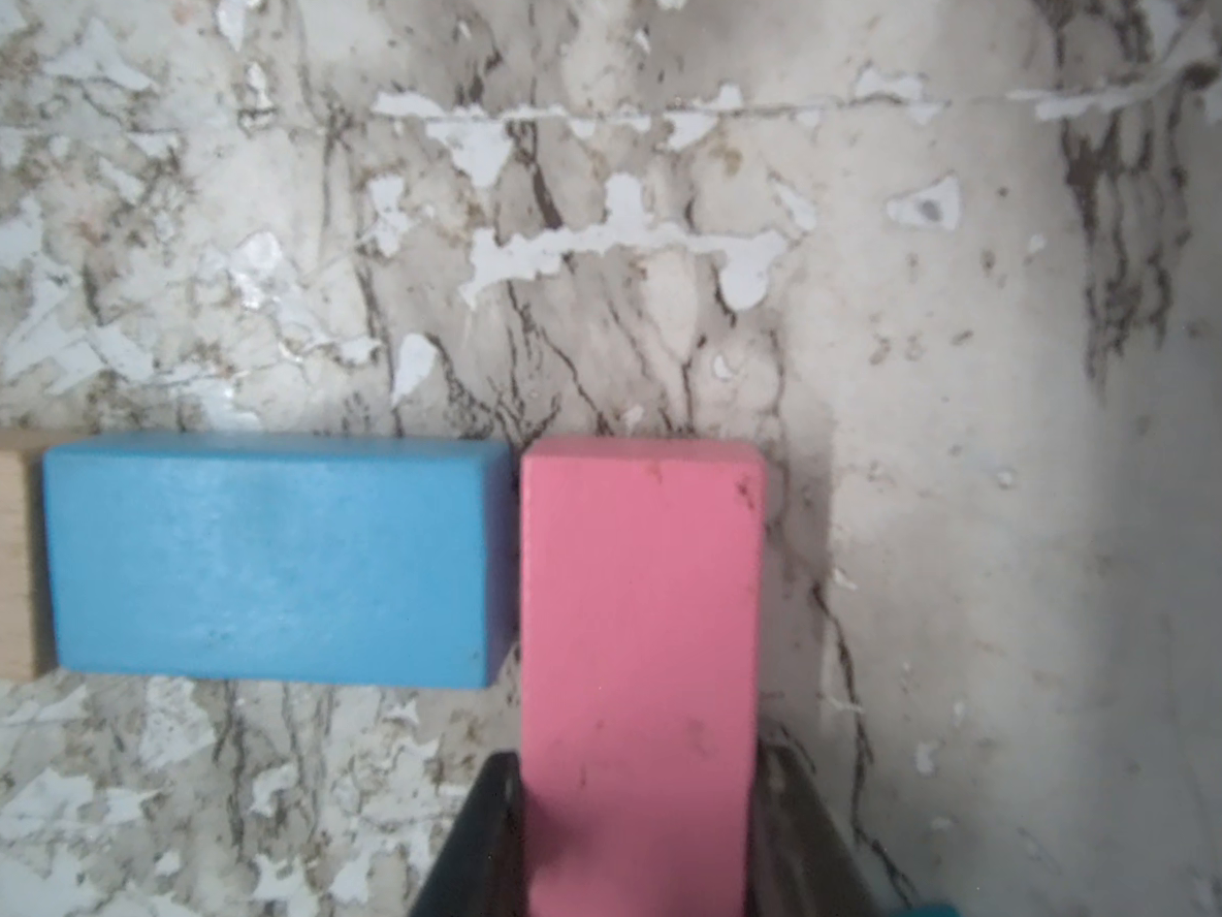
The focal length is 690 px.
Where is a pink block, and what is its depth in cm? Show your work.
Pixel: (640, 515)
Opposite edges: (522, 699), (756, 704)
Size in pixels = √((756 - 522)² + (704 - 699)²) = 234 px
Real size ≈ 2.8 cm
Distance from the camera = focal length · real size / size in pixels = 690 · 2.8 / 234 = 8.3 cm
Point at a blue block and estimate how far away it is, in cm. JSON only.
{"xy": [289, 558], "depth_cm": 8.7}
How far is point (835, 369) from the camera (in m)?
0.096
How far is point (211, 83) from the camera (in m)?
0.096
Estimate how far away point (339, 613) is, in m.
0.088
